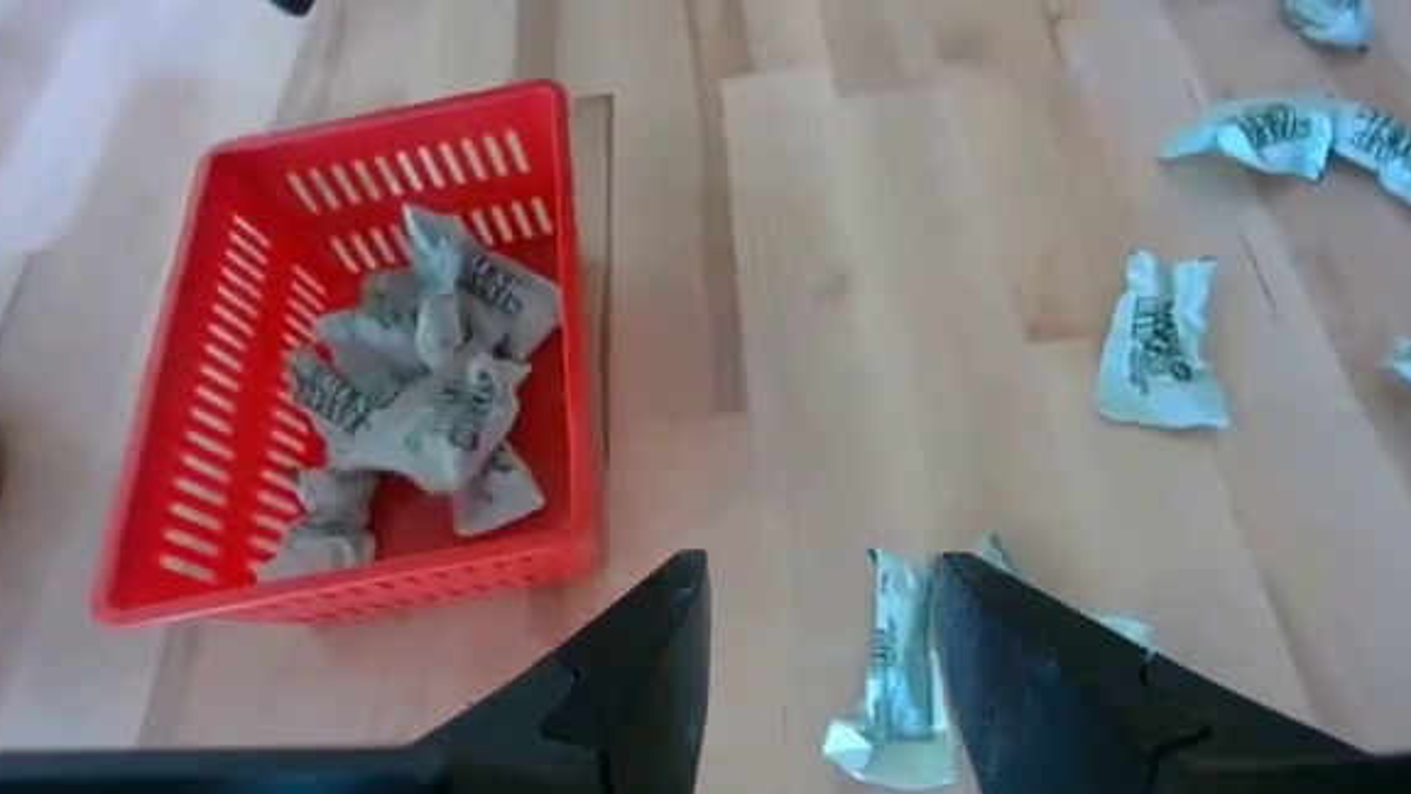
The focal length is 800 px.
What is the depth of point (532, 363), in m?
0.26
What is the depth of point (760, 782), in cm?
19.5
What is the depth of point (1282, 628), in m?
0.20
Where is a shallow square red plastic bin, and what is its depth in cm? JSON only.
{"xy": [302, 192], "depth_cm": 25.0}
